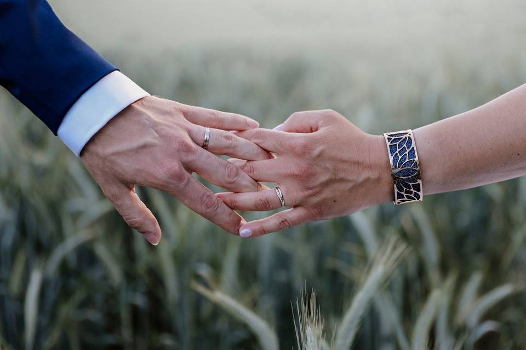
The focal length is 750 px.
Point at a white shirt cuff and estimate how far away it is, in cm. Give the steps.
Location: (97, 109)
Endpoints: (62, 140), (130, 79)
Apparent size = √((130 - 62)² + (140 - 79)²) = 91 px
Physical size ≈ 7.5 cm
Distance = focal length · physical size / apparent size = 750 · 7.5 / 91 = 61.8 cm
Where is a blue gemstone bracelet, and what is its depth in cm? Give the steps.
Location: (404, 166)
Endpoints: (398, 131), (410, 201)
Apparent size = √((410 - 398)² + (201 - 131)²) = 71 px
Physical size ≈ 5.7 cm
Distance = focal length · physical size / apparent size = 750 · 5.7 / 71 = 60.2 cm
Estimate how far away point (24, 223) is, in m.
0.805
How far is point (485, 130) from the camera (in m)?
0.574
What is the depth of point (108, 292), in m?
0.755
